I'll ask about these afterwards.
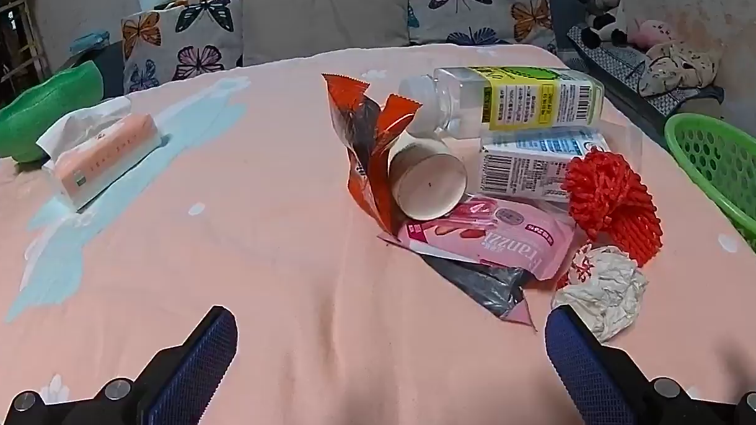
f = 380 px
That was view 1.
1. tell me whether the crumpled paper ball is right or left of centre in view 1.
right
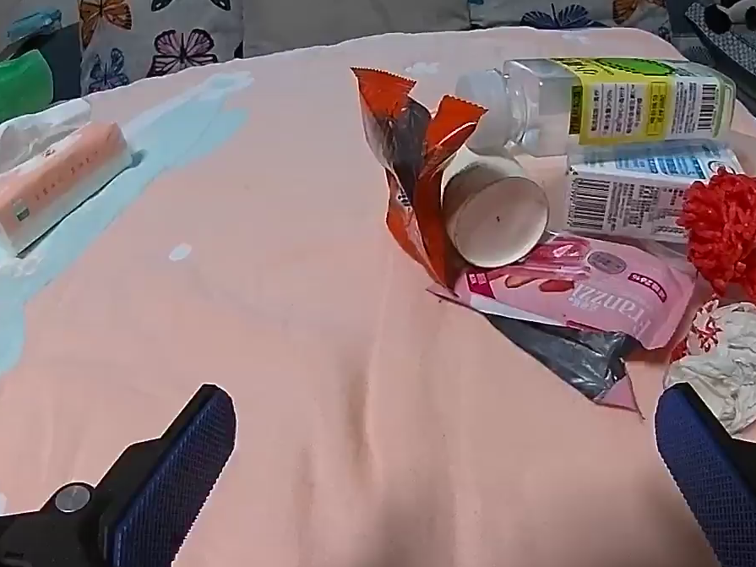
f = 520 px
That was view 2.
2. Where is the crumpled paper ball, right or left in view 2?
right
